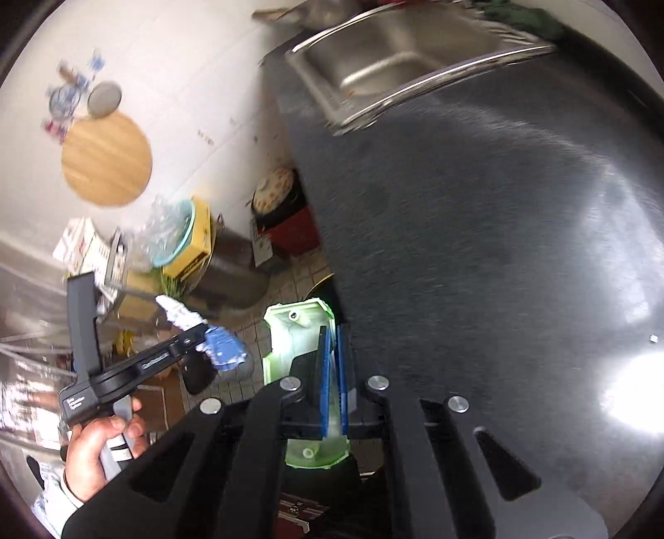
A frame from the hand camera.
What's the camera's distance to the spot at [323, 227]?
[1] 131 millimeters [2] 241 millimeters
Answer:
2
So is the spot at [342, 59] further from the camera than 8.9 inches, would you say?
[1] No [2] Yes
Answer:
2
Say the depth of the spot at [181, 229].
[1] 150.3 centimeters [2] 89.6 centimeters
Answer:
2
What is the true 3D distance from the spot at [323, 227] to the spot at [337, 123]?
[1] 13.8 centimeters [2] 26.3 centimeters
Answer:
1
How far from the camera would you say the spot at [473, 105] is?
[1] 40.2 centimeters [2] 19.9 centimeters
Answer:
2
